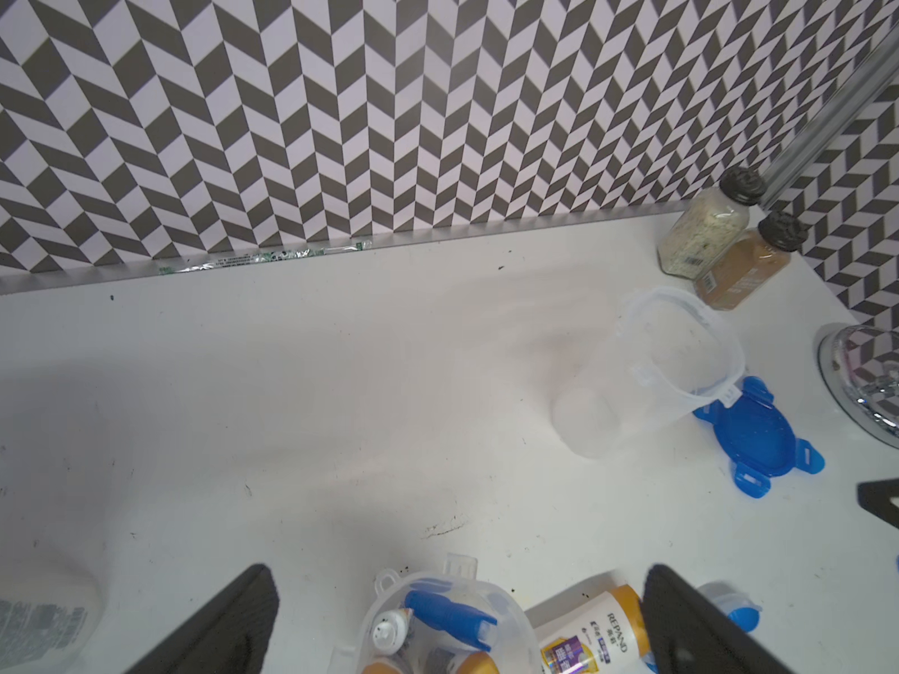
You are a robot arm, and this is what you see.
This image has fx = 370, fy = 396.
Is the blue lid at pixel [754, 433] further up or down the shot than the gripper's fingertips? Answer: up
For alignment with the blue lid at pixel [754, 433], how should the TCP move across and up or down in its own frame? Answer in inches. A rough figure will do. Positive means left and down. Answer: -12, 6
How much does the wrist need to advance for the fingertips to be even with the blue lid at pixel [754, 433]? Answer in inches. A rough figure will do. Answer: 10
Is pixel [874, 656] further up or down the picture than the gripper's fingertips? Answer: down
